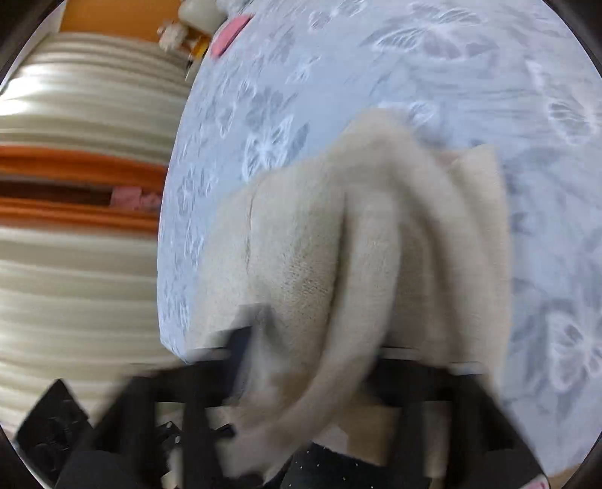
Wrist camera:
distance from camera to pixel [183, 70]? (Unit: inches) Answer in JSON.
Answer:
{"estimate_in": 58.8}
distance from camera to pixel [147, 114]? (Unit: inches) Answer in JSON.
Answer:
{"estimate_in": 48.9}
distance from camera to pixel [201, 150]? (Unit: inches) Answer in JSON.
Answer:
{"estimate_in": 19.7}
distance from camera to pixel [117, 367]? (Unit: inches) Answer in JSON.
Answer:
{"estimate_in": 35.9}
